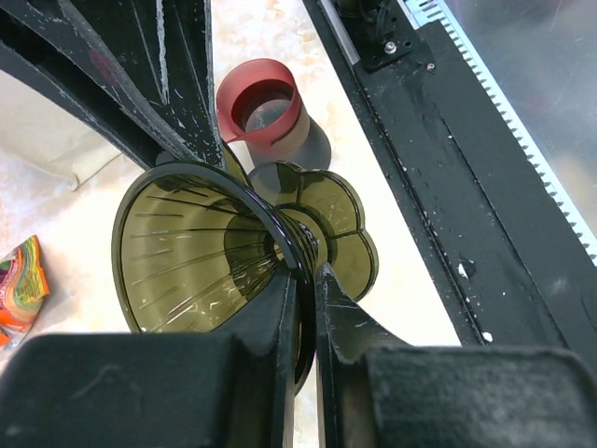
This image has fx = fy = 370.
Operator: Which is the closer of the two, the dripper at pixel (192, 257) or the point at (180, 195)?
Robot: The point at (180, 195) is the nearer one.
